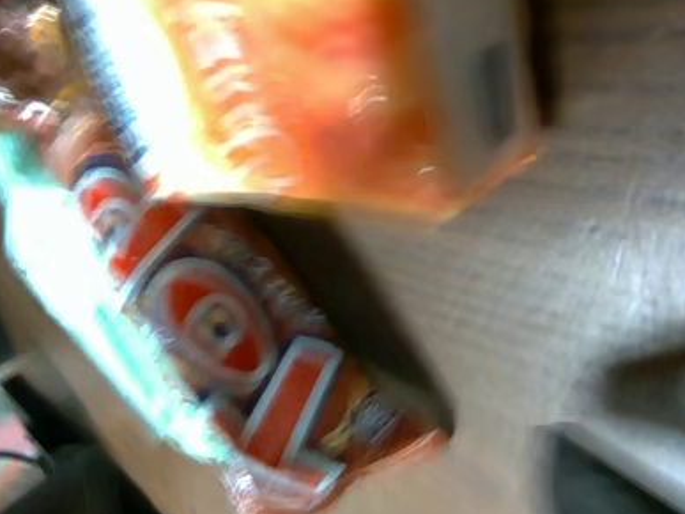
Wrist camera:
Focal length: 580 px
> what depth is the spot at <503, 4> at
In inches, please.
2.7 inches
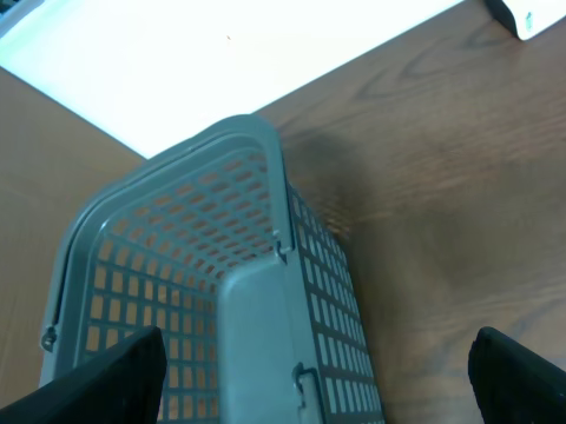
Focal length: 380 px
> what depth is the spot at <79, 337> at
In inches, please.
16.3 inches
